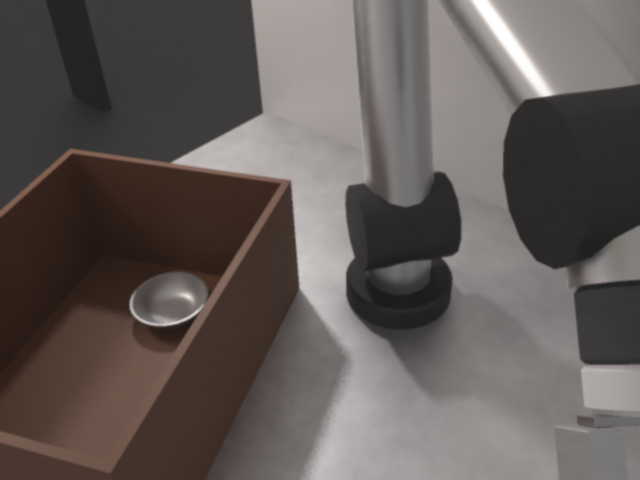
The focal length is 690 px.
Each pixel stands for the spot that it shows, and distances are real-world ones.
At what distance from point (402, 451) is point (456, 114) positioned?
1.671 feet

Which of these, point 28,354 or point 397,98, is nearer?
point 397,98

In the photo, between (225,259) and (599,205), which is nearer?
(599,205)

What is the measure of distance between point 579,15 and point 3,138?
2.569 metres

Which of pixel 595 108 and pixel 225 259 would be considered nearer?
pixel 595 108

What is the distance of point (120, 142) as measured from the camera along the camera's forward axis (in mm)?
2542

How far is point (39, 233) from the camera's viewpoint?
83.3 cm

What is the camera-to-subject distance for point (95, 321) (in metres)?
0.868

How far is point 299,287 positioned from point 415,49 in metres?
0.350

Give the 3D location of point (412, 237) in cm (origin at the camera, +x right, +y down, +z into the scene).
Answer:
(10.4, -0.3, 76.9)

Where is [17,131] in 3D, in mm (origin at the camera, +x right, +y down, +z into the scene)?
(-1164, -417, 2641)

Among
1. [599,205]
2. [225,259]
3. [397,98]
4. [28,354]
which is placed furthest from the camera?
[225,259]

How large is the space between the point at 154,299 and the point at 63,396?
167 mm

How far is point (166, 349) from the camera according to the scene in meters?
0.825

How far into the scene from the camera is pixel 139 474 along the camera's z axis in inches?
21.62

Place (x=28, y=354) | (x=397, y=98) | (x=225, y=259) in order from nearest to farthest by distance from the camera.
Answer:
(x=397, y=98) → (x=28, y=354) → (x=225, y=259)

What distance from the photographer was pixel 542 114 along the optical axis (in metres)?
0.392

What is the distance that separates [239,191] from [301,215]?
8.70 inches

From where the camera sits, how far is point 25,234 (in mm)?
809

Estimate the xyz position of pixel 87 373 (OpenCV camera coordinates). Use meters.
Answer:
(-0.271, 0.156, 0.800)

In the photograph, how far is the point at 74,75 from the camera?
108.24 inches

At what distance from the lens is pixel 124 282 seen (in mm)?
924

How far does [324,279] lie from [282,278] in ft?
0.338
